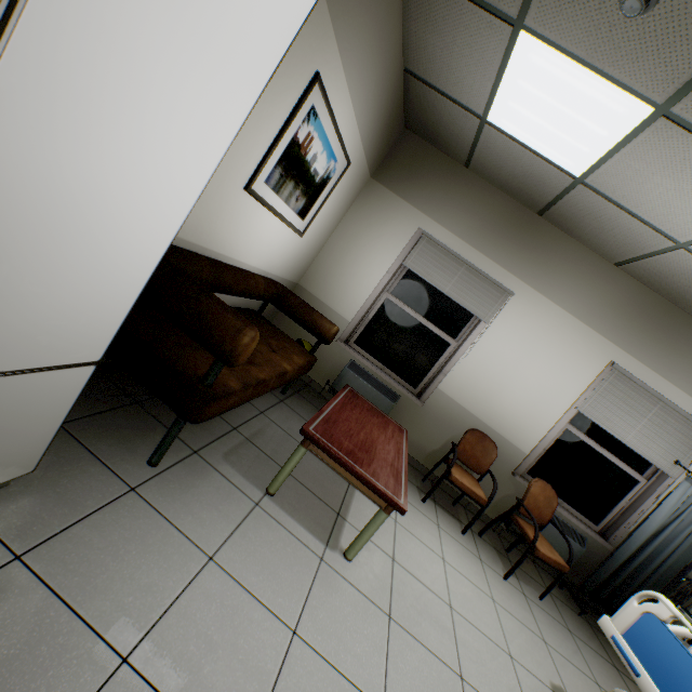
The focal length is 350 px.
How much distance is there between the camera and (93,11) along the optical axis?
64 centimetres

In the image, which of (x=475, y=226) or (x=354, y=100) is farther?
(x=475, y=226)

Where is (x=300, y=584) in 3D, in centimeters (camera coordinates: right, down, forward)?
(-24, 124, 180)

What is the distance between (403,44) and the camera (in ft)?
9.68

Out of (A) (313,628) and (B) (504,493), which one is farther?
(B) (504,493)

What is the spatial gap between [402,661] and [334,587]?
18.8 inches

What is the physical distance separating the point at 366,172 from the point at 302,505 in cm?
362

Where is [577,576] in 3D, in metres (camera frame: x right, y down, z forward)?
(2.79, 2.78, 4.16)

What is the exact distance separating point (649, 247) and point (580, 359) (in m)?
1.35

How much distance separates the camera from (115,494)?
1.59 metres

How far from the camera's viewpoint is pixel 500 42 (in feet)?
7.67

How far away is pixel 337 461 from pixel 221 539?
2.40 ft

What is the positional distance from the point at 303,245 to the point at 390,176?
1.46 m

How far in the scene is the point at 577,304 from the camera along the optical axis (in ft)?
13.1

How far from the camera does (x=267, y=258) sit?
11.1 ft

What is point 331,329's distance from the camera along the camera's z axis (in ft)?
11.9

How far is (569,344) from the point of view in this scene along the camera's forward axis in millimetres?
4031

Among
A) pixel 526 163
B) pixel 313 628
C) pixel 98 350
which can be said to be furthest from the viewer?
pixel 526 163

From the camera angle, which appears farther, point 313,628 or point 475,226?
point 475,226

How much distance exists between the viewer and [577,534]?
161 inches

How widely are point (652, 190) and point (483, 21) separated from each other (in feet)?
5.70

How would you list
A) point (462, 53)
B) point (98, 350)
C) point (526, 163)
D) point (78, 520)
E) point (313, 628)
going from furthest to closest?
point (526, 163), point (462, 53), point (313, 628), point (78, 520), point (98, 350)

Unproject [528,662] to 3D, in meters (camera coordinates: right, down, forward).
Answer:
(1.29, 2.24, 2.45)
